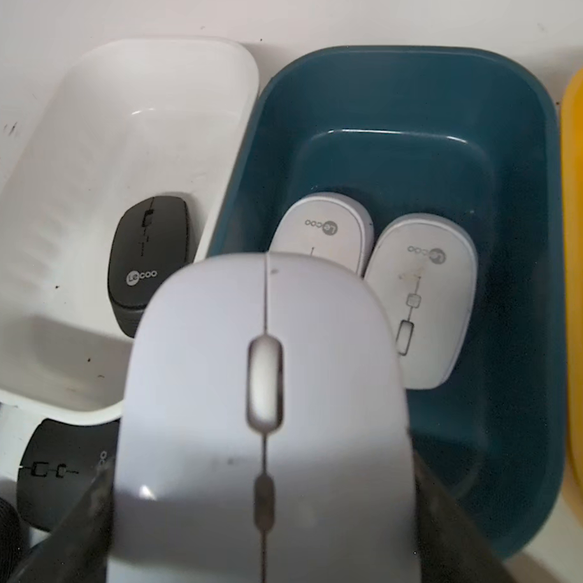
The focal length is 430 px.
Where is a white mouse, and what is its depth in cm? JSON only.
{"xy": [265, 493], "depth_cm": 7.4}
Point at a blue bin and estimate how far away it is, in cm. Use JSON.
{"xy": [422, 129], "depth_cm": 29.9}
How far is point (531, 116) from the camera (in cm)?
23.6
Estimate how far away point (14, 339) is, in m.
0.297
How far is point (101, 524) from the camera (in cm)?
7.7
